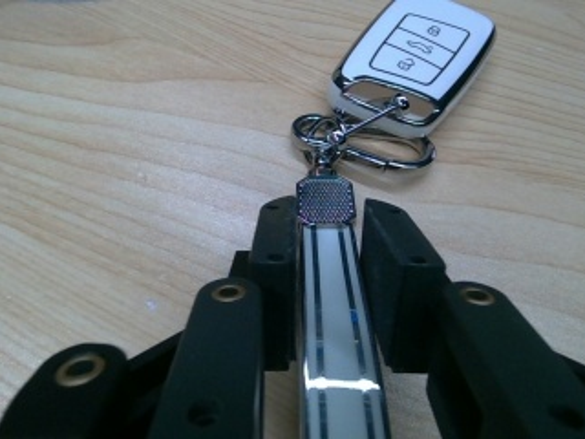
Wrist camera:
**Question:** Distance between pixel (525,253) and the key fob at (414,57) please
In mm, please. Tell me briefly.
**Answer:** It comes to 69mm.

**Question:** does the key fob at (414,57) sit further than 50mm away from the lens
Write 1 for yes and 0 for no.
**Answer:** 1

**Question:** From the viewpoint of this shot, is pixel (59,222) under 200mm away? Write 1 for yes and 0 for no.
**Answer:** 1

**Question:** What's the camera's distance to pixel (505,200)? In mm, please. Tell me briefly.
**Answer:** Approximately 123mm.

**Question:** What distance is pixel (421,304) from the camera at? In mm, please. Tell me briefly.
**Answer:** That's 73mm.

**Question:** If I'm looking through this camera, how far away is pixel (470,205)? In mm, please. Tell me briefly.
**Answer:** It's 122mm away.

